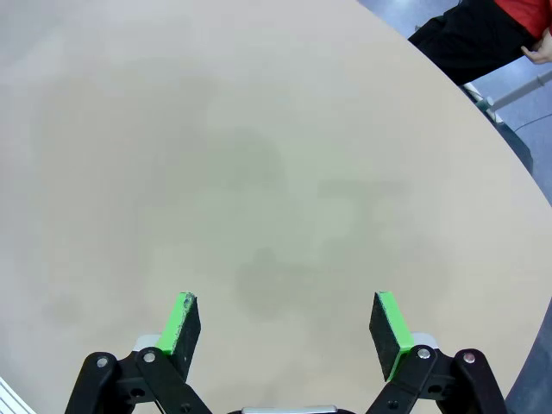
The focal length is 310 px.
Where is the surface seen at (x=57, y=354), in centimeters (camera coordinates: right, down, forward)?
(-20.4, 13.2, 21.6)

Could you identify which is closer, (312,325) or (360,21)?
(312,325)

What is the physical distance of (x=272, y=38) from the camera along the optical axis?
29.0 centimetres

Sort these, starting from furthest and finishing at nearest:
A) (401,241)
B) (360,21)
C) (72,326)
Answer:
(360,21) → (401,241) → (72,326)

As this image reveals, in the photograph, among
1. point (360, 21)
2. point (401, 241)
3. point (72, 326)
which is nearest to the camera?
point (72, 326)

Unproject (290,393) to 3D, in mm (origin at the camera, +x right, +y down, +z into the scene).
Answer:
(12, 164, 251)

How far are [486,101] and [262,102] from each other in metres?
1.705

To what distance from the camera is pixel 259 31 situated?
28.8 centimetres

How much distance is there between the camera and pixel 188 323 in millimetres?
128

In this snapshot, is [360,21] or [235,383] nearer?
[235,383]

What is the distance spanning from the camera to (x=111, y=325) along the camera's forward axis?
0.231 meters

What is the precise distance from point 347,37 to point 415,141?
139 millimetres

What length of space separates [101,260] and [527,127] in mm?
2294

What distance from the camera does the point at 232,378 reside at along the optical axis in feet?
0.801

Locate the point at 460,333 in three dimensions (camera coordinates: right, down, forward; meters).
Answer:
(0.205, 0.135, 0.289)

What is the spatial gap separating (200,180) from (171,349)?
0.177 metres

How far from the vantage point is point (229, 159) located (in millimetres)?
267

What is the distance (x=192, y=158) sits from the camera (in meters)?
0.262

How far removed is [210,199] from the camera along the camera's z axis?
0.260 m

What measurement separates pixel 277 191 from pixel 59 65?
10.66 inches

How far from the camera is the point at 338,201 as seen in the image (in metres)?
0.280

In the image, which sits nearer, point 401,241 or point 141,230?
point 141,230

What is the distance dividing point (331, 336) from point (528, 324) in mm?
309
